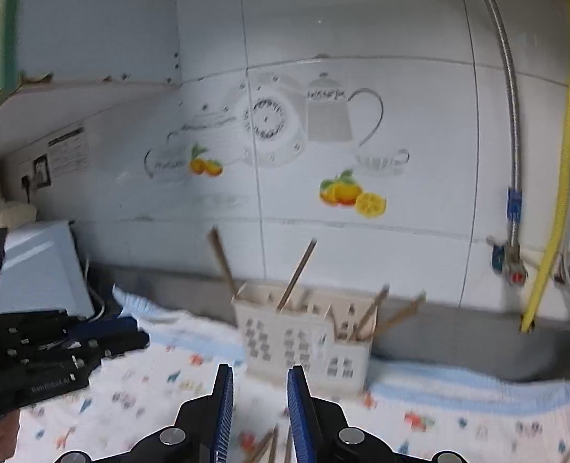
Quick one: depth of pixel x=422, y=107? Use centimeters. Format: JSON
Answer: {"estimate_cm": 39.9}
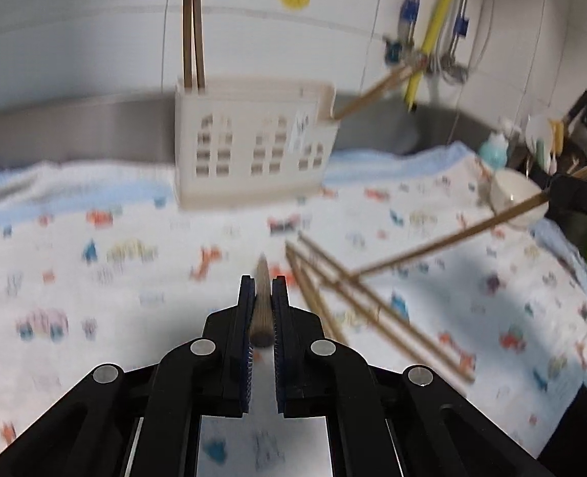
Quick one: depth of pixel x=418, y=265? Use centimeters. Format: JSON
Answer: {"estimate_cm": 35.1}
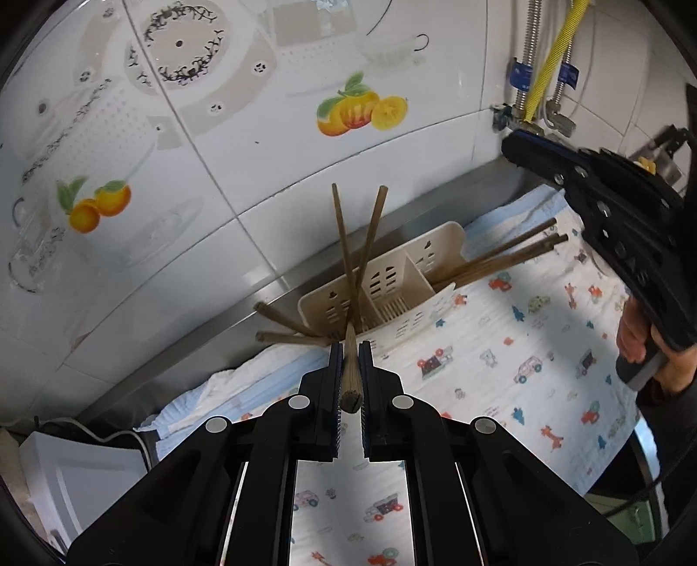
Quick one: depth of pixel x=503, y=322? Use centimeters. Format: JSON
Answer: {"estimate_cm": 36.0}
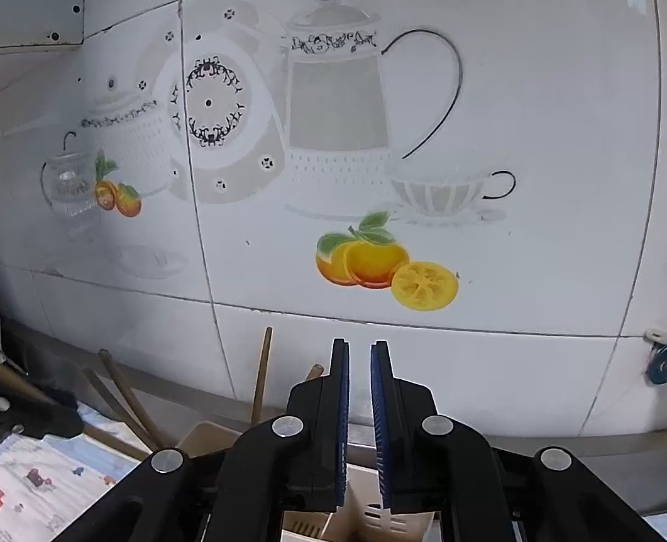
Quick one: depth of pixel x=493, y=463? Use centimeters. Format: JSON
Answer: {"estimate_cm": 6.5}
